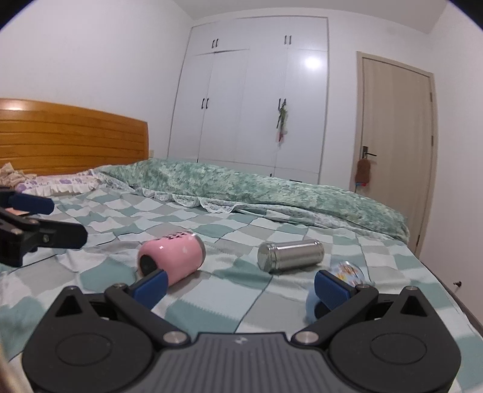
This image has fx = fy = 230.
the pink cup located at (x=174, y=260) depth (from camera): 13 inches
the blue cartoon-print cup located at (x=347, y=274) depth: 12 inches
d(the pink cup located at (x=174, y=260), the blue cartoon-print cup located at (x=347, y=274)): 10 inches
the steel cup located at (x=290, y=256) to the wooden headboard located at (x=72, y=136) dist: 66 inches
